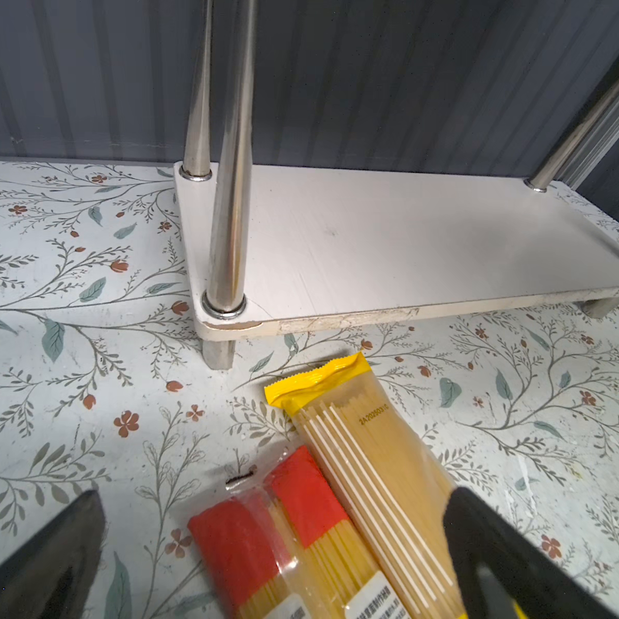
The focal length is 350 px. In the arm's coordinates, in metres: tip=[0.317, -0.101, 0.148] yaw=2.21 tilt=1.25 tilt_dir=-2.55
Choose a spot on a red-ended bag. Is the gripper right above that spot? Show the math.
Red-ended bag: pixel (249, 541)
Going straight down, the gripper lands at: (235, 587)
Error right in the picture ≈ 0.005 m
Error up in the picture ≈ 0.017 m
Picture right, in the arm's axes = (cos(yaw), sin(yaw)) = (cos(2.21), sin(2.21)) = (-0.597, 0.803)
Picture up, in the arm's axes = (-sin(yaw), cos(yaw)) = (-0.803, -0.597)
Move = error right · picture right + error up · picture up = 0.005 · (-0.597, 0.803) + 0.017 · (-0.803, -0.597) = (-0.017, -0.006) m
Goal = tip + move = (0.317, -0.101) + (-0.017, -0.006) = (0.300, -0.107) m
Length of the move = √((-0.017)² + (-0.006)²) = 0.018 m
Lined up (within 0.02 m)? 0.018 < 0.02, so yes
